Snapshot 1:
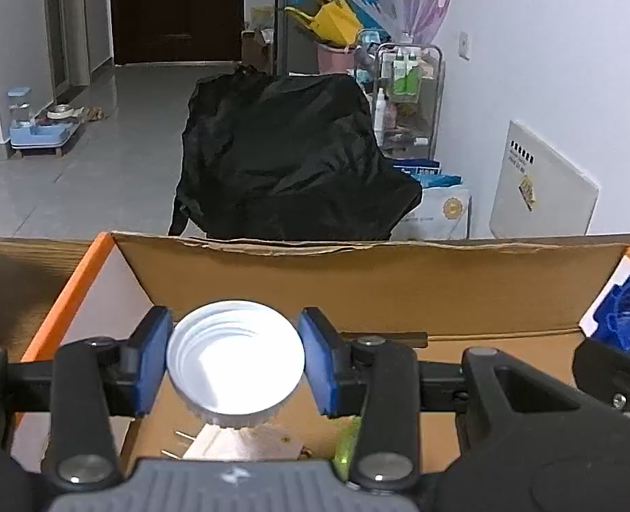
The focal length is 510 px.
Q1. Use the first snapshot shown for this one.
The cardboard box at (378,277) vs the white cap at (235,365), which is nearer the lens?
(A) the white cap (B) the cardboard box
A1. A

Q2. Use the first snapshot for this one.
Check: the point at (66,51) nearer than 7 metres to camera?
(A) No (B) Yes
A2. B

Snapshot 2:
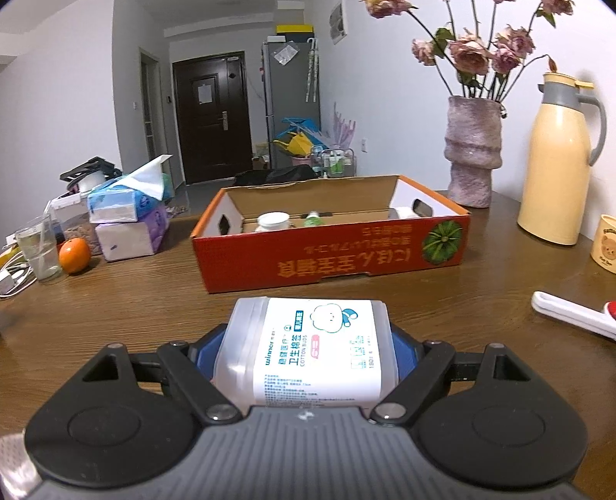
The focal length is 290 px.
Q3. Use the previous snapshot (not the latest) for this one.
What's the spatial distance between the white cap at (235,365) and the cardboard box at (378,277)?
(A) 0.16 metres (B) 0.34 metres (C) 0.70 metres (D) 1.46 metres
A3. A

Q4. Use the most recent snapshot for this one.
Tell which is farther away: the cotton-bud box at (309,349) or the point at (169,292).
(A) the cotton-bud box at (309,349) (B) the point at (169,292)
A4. B

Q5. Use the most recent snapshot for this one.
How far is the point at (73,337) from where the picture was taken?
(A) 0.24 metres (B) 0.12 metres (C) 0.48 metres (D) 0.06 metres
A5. A

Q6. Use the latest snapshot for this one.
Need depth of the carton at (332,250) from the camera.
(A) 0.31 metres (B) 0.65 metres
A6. A

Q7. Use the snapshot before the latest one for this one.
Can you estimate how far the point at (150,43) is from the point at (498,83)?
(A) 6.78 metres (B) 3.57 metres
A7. B

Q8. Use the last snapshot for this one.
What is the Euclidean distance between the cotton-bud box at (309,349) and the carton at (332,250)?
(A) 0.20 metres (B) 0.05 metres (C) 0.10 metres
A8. A

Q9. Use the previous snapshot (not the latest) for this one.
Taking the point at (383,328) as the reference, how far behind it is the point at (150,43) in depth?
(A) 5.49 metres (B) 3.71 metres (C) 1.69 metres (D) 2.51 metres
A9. B

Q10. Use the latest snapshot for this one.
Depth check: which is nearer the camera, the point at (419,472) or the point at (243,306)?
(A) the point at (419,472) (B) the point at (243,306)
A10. A

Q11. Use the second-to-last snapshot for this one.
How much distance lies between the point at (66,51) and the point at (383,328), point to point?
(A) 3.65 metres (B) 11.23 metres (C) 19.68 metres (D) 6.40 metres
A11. A

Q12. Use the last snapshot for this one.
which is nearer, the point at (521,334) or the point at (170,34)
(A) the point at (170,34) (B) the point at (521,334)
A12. B

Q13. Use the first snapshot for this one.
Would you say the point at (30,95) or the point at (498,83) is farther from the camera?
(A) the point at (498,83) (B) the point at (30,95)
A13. B

